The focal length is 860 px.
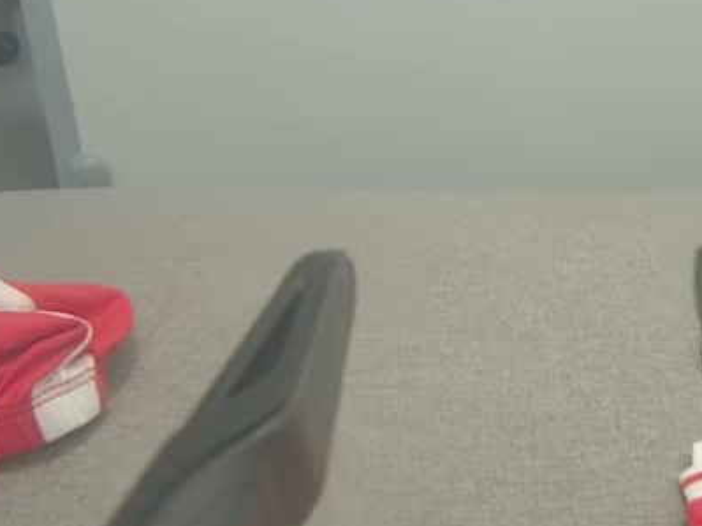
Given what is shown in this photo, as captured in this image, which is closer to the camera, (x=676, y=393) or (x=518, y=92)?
(x=676, y=393)

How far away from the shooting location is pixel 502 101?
2.566 ft

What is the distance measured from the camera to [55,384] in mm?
315

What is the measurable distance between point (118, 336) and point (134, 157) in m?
0.564

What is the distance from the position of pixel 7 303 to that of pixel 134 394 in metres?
0.054

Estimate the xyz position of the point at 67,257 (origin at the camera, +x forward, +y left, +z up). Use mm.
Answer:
(461, 135, 3)

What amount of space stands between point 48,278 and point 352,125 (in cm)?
42.8

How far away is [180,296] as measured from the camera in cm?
40.6

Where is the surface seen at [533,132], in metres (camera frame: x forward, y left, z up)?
(0.792, -0.170, 0.121)

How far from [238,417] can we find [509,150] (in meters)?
0.749

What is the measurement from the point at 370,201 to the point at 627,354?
195mm

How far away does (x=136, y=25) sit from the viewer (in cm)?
81.1

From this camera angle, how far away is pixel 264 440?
3.21 inches

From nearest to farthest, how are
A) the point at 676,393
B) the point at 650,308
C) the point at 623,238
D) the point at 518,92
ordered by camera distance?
the point at 676,393, the point at 650,308, the point at 623,238, the point at 518,92

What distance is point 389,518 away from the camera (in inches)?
10.99

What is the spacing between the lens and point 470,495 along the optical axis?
28.2 centimetres

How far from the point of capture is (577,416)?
30.7 cm

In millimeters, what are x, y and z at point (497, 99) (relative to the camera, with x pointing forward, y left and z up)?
(781, -133, 150)

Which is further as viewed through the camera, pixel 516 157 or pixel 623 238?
pixel 516 157

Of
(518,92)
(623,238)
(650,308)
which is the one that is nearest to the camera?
(650,308)

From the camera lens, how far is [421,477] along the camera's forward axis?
0.292 m

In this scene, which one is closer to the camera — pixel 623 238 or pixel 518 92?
pixel 623 238

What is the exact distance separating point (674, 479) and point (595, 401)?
0.046 metres
